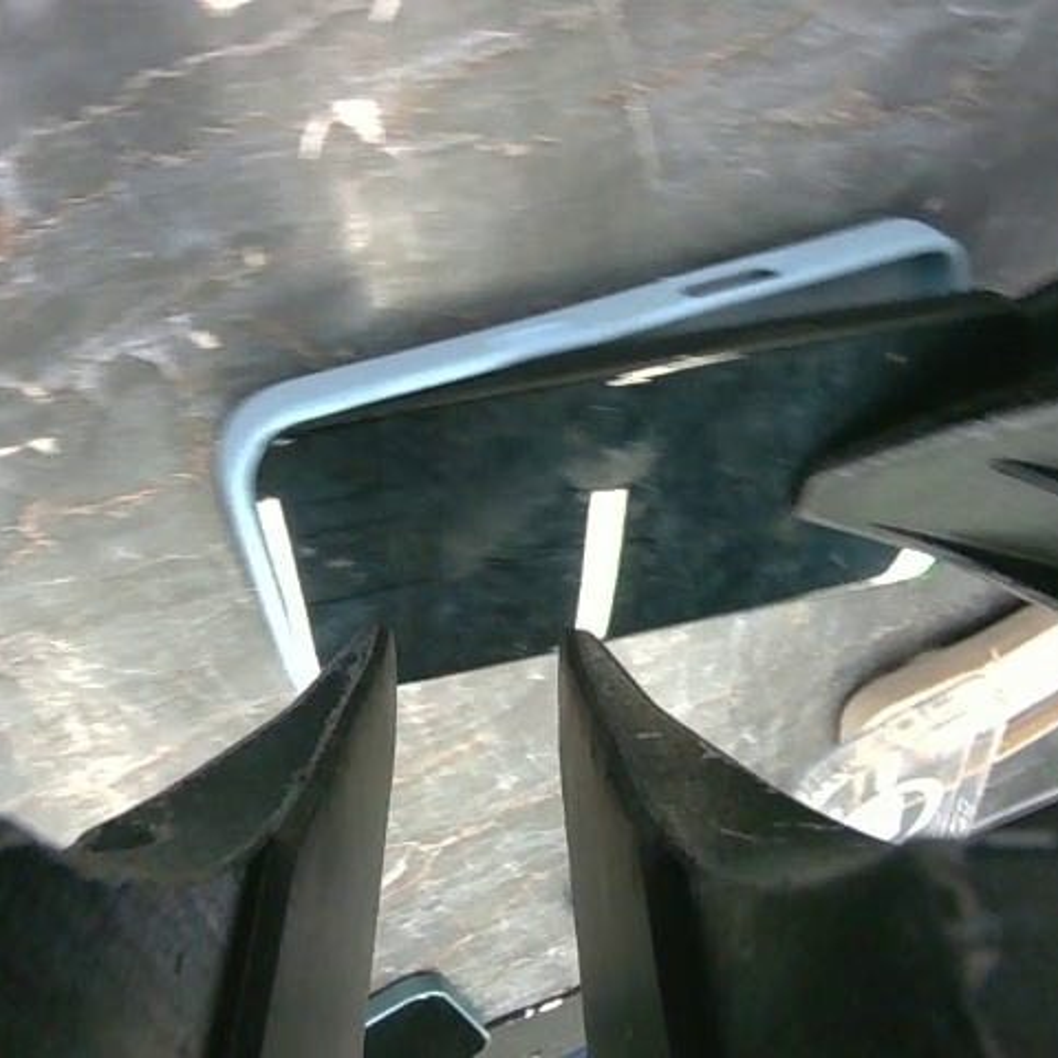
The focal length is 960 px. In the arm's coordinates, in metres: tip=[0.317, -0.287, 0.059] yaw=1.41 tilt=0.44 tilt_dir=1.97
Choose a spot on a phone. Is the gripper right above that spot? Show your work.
Phone: at (497, 490)
Spot straight below the gripper: (411, 533)
Offset right in the picture ≈ 0.016 m
Offset up in the picture ≈ 0.006 m
Picture right, in the arm's axes = (cos(yaw), sin(yaw)) = (cos(1.41), sin(1.41)) = (0.160, 0.987)
Picture up, in the arm's axes = (-sin(yaw), cos(yaw)) = (-0.987, 0.160)
Move = offset right × picture right + offset up × picture up = 0.016 × (0.160, 0.987) + 0.006 × (-0.987, 0.160) = (-0.003, 0.017) m
Goal = tip + move = (0.317, -0.287) + (-0.003, 0.017) = (0.314, -0.270) m
Length of the move = √((-0.003)² + 0.017²) = 0.017 m
Lined up (within 0.02 m)? 0.017 < 0.02, so yes
